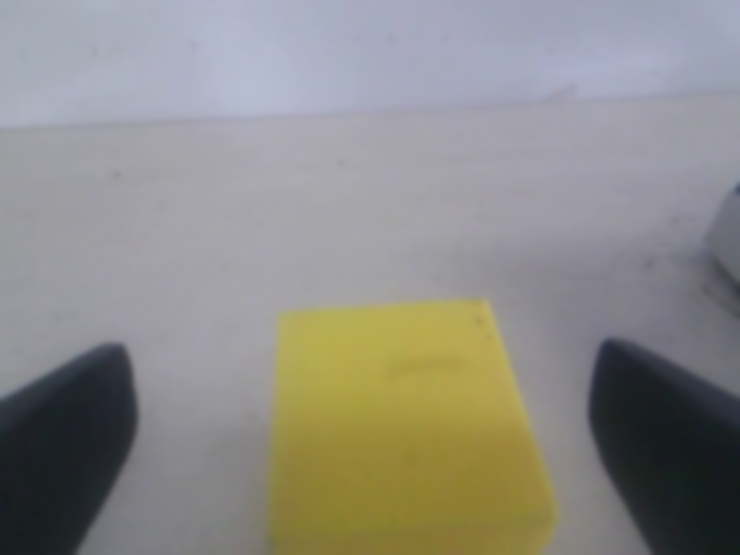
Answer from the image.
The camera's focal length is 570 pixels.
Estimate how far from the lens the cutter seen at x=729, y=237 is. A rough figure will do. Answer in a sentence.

It's 248 millimeters away.

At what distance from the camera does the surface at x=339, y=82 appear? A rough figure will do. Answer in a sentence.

I'd say 350 millimeters.

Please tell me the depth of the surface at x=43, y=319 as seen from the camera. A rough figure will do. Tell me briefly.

Somewhere near 240 millimeters.

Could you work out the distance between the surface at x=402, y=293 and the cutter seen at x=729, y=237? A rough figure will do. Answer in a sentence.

It comes to 142 millimeters.

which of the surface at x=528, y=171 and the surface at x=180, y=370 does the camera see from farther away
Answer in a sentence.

The more distant is the surface at x=528, y=171.

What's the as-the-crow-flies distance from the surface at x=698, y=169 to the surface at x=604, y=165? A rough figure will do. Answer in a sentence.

It comes to 51 millimeters.

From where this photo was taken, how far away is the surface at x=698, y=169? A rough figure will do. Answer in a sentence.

That's 320 millimeters.

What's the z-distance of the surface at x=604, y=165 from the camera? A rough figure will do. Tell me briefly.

Approximately 323 millimeters.

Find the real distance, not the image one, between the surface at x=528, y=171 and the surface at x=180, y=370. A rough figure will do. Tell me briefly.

Around 210 millimeters.

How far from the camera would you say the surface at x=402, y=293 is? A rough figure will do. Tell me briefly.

250 millimeters or so.

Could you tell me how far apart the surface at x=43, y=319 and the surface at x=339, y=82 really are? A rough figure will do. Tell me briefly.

Around 209 millimeters.

